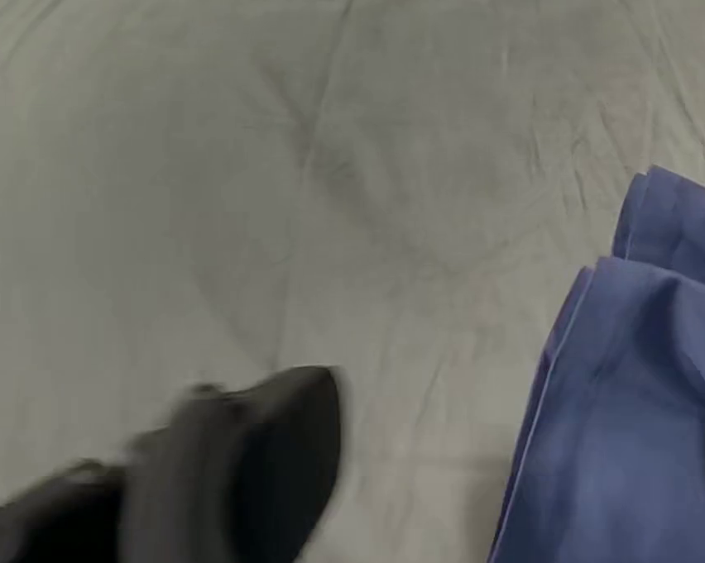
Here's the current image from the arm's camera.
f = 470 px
* **farthest of the point at (679, 191) and the point at (170, 40):** the point at (170, 40)
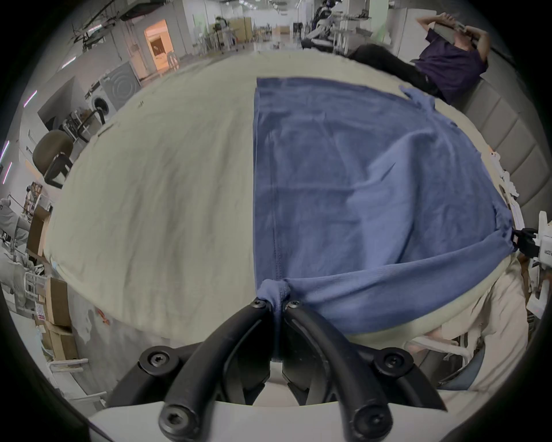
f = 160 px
* **farthest of the point at (300, 221) and the point at (262, 147):** the point at (262, 147)
